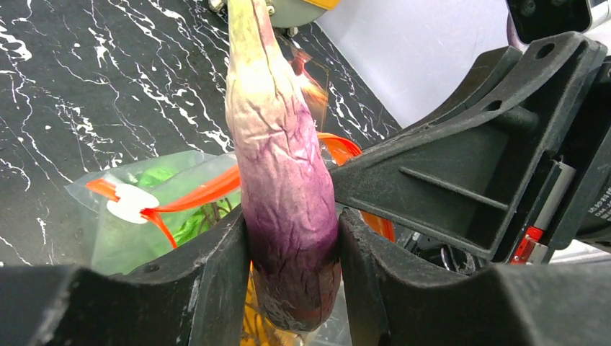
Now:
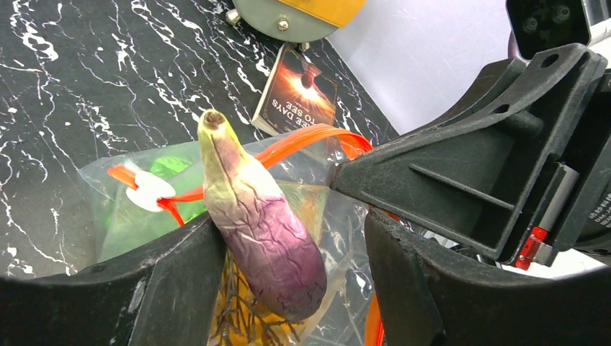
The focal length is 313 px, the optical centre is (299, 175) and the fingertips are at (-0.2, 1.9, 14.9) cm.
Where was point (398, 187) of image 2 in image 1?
[389, 191]
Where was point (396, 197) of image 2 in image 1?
[387, 201]
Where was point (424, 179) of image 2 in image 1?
[415, 181]
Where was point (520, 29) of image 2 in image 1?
[518, 12]
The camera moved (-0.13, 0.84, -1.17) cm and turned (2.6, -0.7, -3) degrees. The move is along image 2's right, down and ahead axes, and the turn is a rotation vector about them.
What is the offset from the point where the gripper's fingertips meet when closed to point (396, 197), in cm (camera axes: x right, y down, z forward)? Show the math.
In image 1: (387, 201)
Lens distortion: small
With the camera's turn undone = (387, 201) rotated by (-2.6, 0.7, 3) degrees = (390, 220)
Disparity in y = 220 - 197 = 23 px
Pixels from centre = 220 - 175 = 45 px
Depth = (focal length * move down - pixels from centre * move ahead) / disparity = (313 * 0.84 - 45 * (-1.17)) / 23 = (262.92 - (-52.65)) / 23 = 315.57 / 23 = 13.7 cm
Right of the camera = (x - centre x) * depth / focal length = (396 - 299) * 13.7 / 313 = 4.2 cm
Down from the camera = (y - centre y) * depth / focal length = (197 - 175) * 13.7 / 313 = 1.0 cm
Offset = (right, down, depth) - fingertips = (4.2, 1.0, 13.7) - (-0.2, 1.9, 14.9) = (4.4, -0.9, -1.2) cm
Between the fingers? maybe
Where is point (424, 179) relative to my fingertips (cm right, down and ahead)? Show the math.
In image 1: (415, 181)
Lens distortion: small
With the camera's turn undone = (415, 181) rotated by (-2.6, 0.7, 3) degrees = (419, 201)
Disparity in y = 201 - 179 = 22 px
Pixels from centre = 201 - 175 = 26 px
Depth = (focal length * move down - pixels from centre * move ahead) / disparity = (313 * 0.84 - 26 * (-1.17)) / 22 = (262.92 - (-30.42)) / 22 = 293.34 / 22 = 13.3 cm
Right of the camera = (x - centre x) * depth / focal length = (424 - 299) * 13.3 / 313 = 5.3 cm
Down from the camera = (y - centre y) * depth / focal length = (179 - 175) * 13.3 / 313 = 0.2 cm
Offset = (right, down, depth) - fingertips = (5.3, 0.2, 13.3) - (-0.2, 1.9, 14.9) = (5.5, -1.7, -1.6) cm
Between the fingers? no
